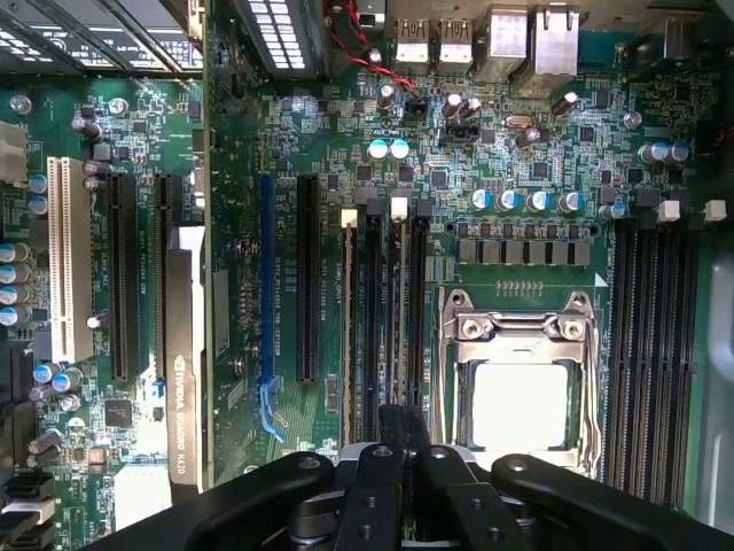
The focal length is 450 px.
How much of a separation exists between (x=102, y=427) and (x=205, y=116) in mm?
157

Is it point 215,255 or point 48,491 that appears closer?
point 215,255

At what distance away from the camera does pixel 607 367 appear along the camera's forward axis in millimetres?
208

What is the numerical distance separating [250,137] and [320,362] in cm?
10.0

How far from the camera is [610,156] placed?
203 mm

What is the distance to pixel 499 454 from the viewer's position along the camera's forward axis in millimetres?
204

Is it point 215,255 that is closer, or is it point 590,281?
point 215,255

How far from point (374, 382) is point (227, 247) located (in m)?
0.094

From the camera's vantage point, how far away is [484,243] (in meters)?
0.198

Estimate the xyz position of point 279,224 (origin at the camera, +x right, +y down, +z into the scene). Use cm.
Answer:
(-3.9, -2.5, 20.1)

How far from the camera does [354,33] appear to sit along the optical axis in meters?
0.178

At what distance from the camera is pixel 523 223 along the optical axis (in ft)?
0.666

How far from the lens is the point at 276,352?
0.205m

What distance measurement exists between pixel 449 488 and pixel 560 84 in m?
0.164

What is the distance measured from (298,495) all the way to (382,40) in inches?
6.78

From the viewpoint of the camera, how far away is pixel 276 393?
0.206 metres

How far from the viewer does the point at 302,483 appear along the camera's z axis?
9.6 centimetres

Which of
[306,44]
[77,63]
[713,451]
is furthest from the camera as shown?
[713,451]

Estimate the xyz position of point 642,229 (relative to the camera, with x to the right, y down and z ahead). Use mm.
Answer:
(118, -22, 191)

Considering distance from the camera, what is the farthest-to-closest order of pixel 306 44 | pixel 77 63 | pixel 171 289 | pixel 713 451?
1. pixel 713 451
2. pixel 77 63
3. pixel 306 44
4. pixel 171 289

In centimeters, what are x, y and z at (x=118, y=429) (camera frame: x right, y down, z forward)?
(-11.3, 6.8, 20.5)

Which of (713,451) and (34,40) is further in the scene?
(713,451)

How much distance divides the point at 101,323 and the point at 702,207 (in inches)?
10.83
